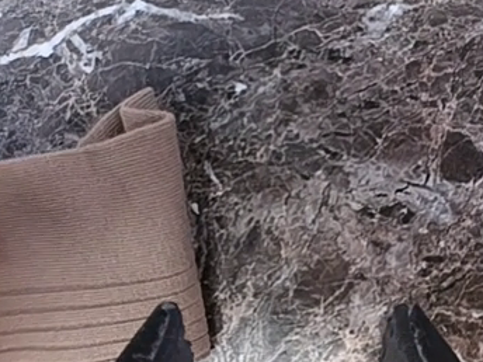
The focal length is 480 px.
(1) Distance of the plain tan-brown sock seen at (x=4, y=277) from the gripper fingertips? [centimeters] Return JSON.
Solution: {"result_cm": 9.8}
